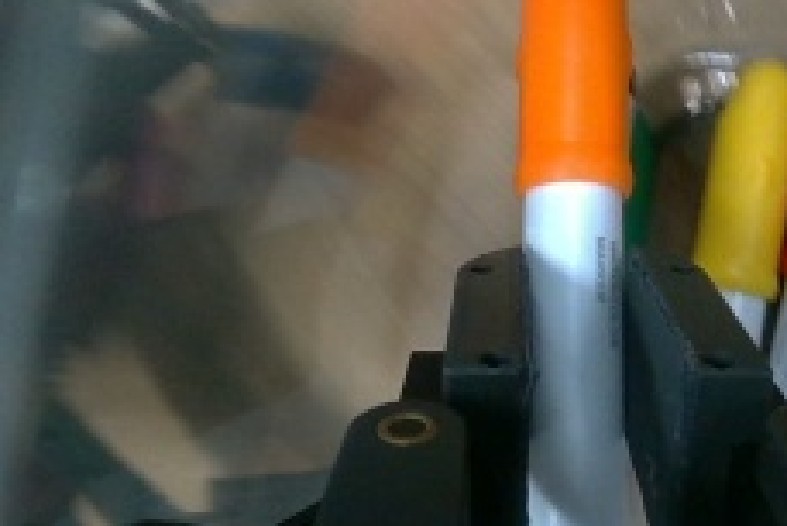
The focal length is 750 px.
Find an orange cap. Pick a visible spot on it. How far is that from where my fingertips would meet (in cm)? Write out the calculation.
Where the fingertips would meet: pixel (559, 325), depth ≈ 11.2 cm
Orange cap: pixel (572, 39), depth ≈ 11.1 cm
Forward = object depth - fingertip depth = 11.1 - 11.2 = -0.1 cm
Right of the fingertips ≈ 0.2 cm
Down from the fingertips ≈ -4.3 cm
Straight-line distance = sqrt(forward^2 + right^2 + down^2) = sqrt((-0.1)^2 + 0.2^2 + (-4.3)^2) = 4.3 cm
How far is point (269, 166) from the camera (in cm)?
21.2
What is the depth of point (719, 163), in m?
0.150
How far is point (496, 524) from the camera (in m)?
0.081
